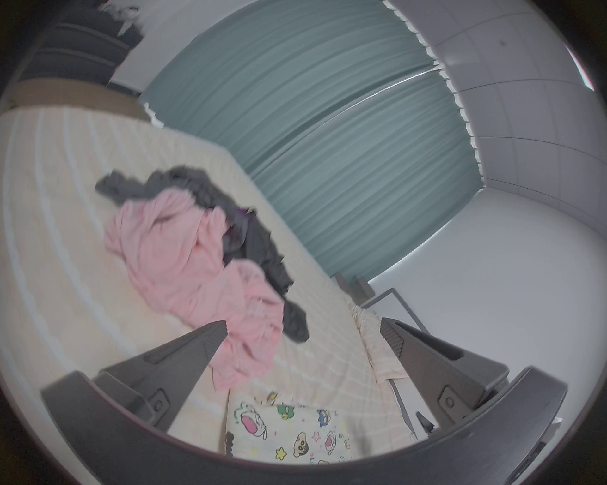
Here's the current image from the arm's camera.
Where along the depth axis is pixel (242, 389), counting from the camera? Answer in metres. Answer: 0.21 m
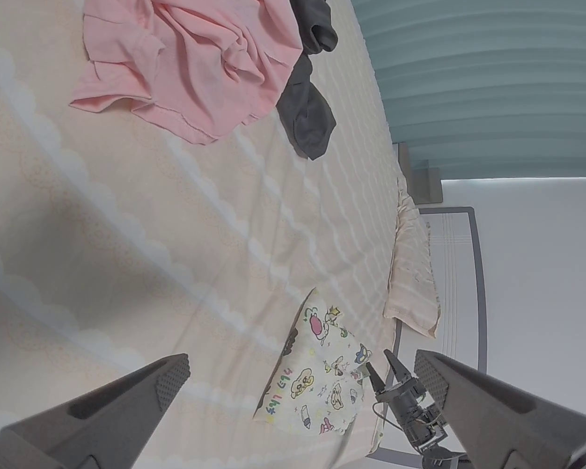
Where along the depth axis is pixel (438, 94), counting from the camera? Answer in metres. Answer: 1.17 m
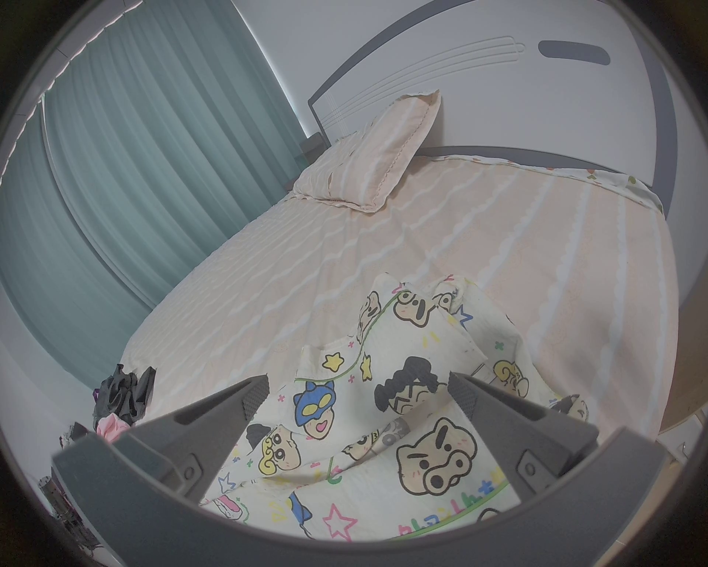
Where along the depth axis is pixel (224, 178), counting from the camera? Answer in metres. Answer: 1.06 m
